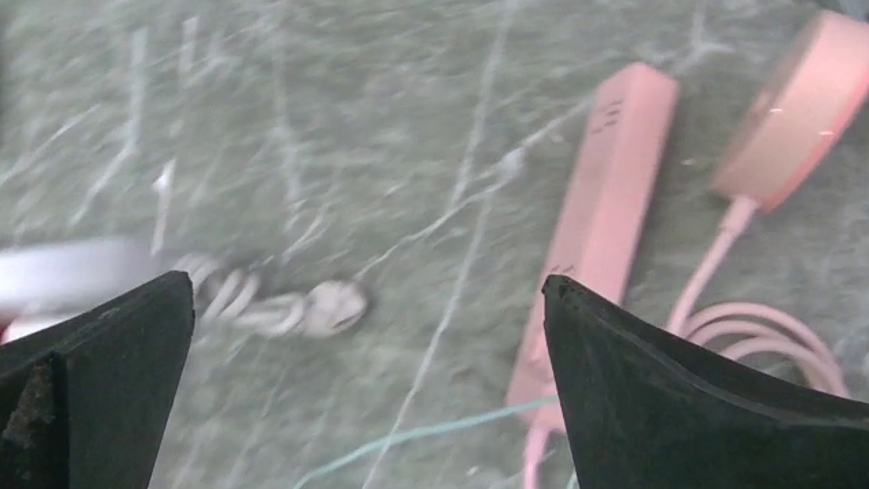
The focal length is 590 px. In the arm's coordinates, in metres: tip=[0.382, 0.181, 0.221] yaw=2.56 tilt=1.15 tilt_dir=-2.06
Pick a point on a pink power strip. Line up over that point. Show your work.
Pink power strip: at (629, 124)
Spot straight below the gripper: (449, 339)
Error right in the image ≈ 0.104 m
Error up in the image ≈ 0.111 m
Image right, in the arm's axes = (cos(yaw), sin(yaw)) = (cos(2.56), sin(2.56)) = (-0.836, 0.549)
Image up, in the arm's axes = (-sin(yaw), cos(yaw)) = (-0.549, -0.836)
Move = error right * image right + error up * image up = 0.104 * (-0.836, 0.549) + 0.111 * (-0.549, -0.836) = (-0.148, -0.036) m
New position = tip + move = (0.382, 0.181) + (-0.148, -0.036) = (0.234, 0.145) m
Distance to move = sqrt((-0.148)^2 + (-0.036)^2) = 0.152 m
Already lined up (within 0.02 m)? 0.152 >= 0.02, so no
